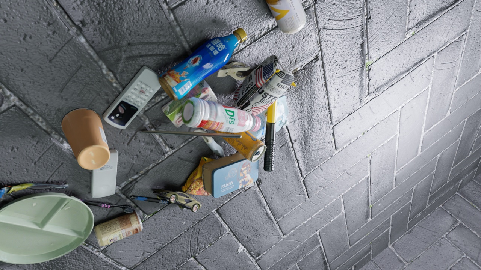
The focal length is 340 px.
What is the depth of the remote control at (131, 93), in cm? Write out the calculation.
Opposite edges: (155, 72), (110, 125)
Physical size parallel to the image plane ≈ 14.9 cm
Apparent size = √((155 − 110)² + (125 − 72)²) = 70 px
Depth = focal length × physical size ÷ apparent size = 340 × 14.9 ÷ 70 = 72.4 cm
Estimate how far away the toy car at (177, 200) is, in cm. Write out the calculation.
Opposite edges: (153, 189), (200, 208)
Physical size parallel to the image plane ≈ 14.2 cm
Apparent size = √((200 − 153)² + (208 − 189)²) = 51 px
Depth = focal length × physical size ÷ apparent size = 340 × 14.2 ÷ 51 = 94.7 cm
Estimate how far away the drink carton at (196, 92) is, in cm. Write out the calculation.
Opposite edges: (168, 118), (211, 88)
Physical size parallel to the image plane ≈ 12.3 cm
Apparent size = √((211 − 168)² + (118 − 88)²) = 52 px
Depth = focal length × physical size ÷ apparent size = 340 × 12.3 ÷ 52 = 80.4 cm
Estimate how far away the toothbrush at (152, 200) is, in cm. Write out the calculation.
Opposite edges: (130, 197), (173, 203)
Physical size parallel to the image plane ≈ 12.5 cm
Apparent size = √((173 − 130)² + (203 − 197)²) = 43 px
Depth = focal length × physical size ÷ apparent size = 340 × 12.5 ÷ 43 = 98.8 cm
